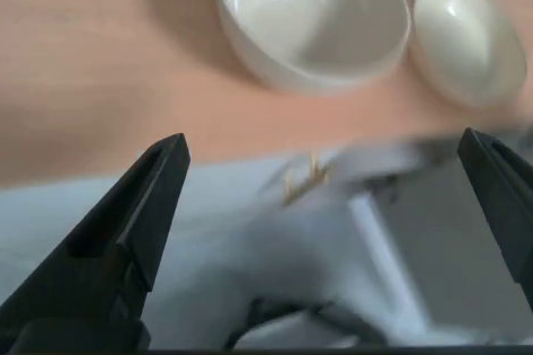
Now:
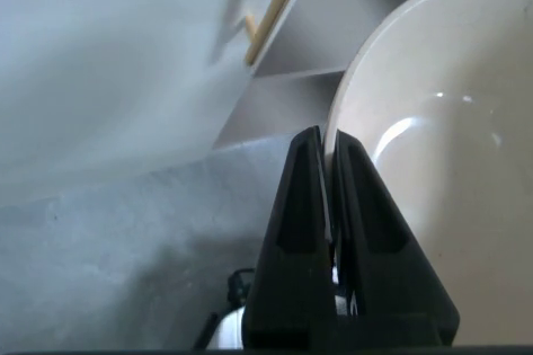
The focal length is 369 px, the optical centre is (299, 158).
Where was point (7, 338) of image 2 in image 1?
out of view
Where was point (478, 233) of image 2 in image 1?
out of view
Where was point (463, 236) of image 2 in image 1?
out of view
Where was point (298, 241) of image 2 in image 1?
on the gripper
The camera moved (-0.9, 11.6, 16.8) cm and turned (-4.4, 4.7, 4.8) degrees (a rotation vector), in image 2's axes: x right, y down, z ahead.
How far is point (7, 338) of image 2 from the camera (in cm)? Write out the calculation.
Match in image 1: out of view, so can't triangulate
Depth ≈ 62.9 cm
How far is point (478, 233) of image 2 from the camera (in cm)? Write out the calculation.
Match in image 1: out of view, so can't triangulate
Depth ≈ 16.4 cm
